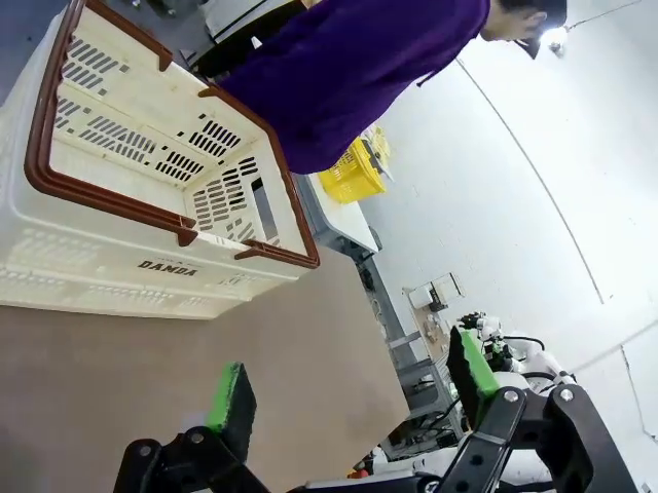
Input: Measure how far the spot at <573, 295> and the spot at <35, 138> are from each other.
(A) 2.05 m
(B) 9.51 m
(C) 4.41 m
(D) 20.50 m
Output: (C) 4.41 m
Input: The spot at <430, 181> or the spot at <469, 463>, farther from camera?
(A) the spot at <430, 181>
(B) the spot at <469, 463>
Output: (A) the spot at <430, 181>
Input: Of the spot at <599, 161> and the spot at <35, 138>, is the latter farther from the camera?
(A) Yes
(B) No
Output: (B) No
